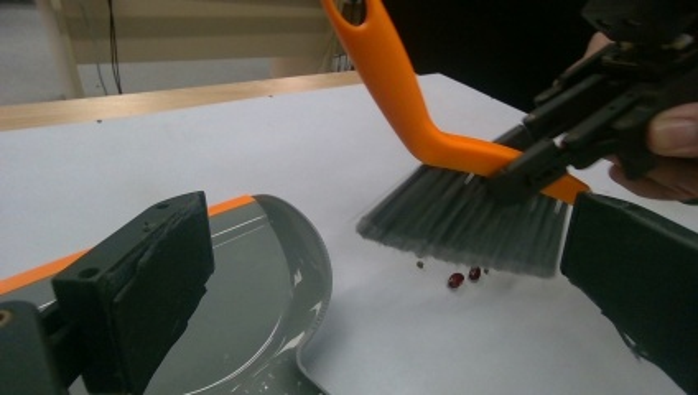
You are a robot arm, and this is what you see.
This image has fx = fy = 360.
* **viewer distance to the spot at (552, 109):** 213mm
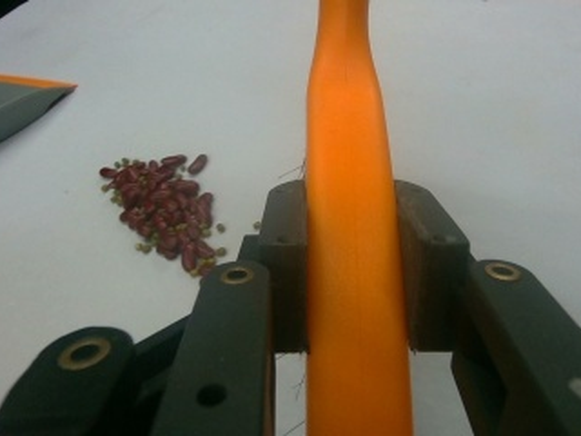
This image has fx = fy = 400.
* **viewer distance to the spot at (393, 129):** 254mm
